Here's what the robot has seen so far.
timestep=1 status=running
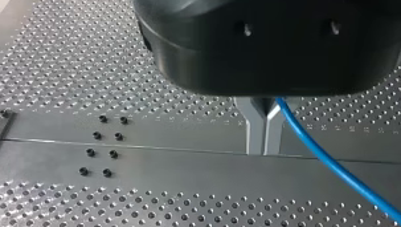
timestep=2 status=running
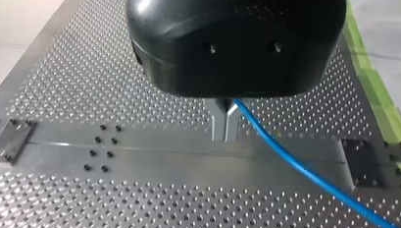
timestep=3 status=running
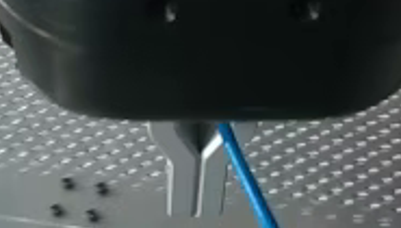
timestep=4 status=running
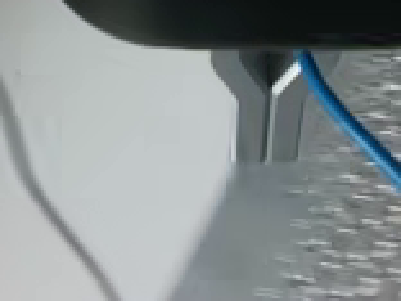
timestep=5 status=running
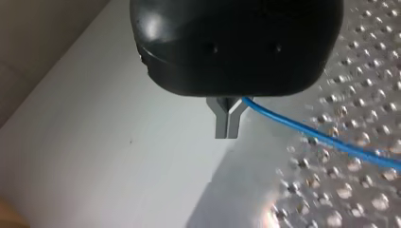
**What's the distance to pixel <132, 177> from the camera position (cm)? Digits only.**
119.6

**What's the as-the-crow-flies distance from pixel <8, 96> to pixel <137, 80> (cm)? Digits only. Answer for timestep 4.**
9.4

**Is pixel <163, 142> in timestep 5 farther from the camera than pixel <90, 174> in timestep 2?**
Yes.

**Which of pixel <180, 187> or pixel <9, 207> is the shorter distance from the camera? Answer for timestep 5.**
pixel <180, 187>

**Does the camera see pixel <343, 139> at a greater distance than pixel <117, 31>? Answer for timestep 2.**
No.

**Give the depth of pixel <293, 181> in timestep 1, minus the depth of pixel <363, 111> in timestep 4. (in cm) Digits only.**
8.2

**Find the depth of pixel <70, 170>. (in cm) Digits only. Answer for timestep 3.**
55.6

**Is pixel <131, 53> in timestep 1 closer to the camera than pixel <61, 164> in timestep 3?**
No.

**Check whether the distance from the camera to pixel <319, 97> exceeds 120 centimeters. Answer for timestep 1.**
No.

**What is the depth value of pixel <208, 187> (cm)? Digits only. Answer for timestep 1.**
50.6

